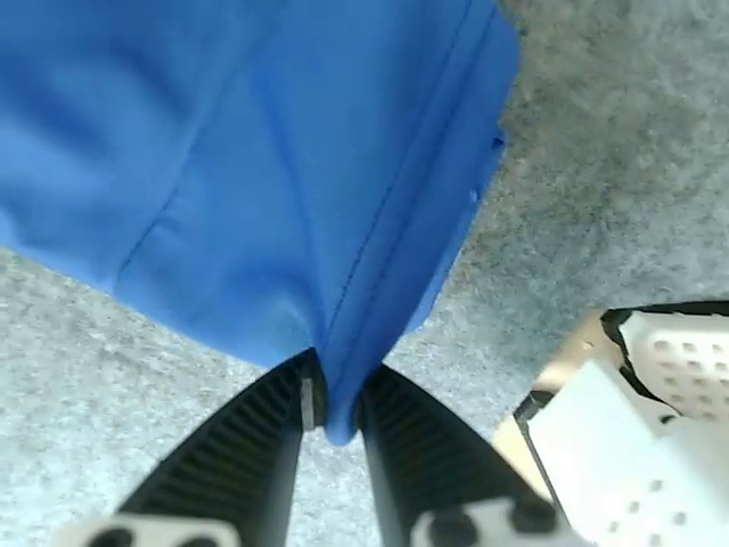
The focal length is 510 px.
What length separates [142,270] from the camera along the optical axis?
18.0cm

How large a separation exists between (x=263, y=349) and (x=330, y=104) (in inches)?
3.42

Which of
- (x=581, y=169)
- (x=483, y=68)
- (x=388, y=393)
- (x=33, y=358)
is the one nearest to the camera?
(x=388, y=393)

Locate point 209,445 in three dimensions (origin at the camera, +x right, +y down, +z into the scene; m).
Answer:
(-0.028, 0.032, 0.096)

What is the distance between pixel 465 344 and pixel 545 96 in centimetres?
9.7

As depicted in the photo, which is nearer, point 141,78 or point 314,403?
point 314,403

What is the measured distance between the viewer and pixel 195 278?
0.596 ft

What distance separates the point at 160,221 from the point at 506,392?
15.2 cm

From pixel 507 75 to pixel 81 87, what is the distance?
13.2 cm

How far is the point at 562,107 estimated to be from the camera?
17.4 cm

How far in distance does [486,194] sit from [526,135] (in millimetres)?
24

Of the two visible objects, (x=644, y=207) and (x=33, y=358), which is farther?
(x=33, y=358)

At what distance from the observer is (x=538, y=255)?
195 mm

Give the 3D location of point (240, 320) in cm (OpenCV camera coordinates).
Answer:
(-4.3, 1.6, 18.3)

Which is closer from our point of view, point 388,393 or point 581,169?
point 388,393

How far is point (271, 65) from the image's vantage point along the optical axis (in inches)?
6.13

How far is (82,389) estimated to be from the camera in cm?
21.8

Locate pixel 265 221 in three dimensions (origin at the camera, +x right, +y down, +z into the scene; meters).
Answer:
(-0.033, -0.018, 0.174)

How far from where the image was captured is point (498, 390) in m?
0.22

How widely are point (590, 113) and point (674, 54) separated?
3.1 cm

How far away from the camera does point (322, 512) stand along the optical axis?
0.25m

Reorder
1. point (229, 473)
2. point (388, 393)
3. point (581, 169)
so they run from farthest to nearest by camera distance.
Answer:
point (581, 169)
point (388, 393)
point (229, 473)

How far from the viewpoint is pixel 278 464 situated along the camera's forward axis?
3.69 inches
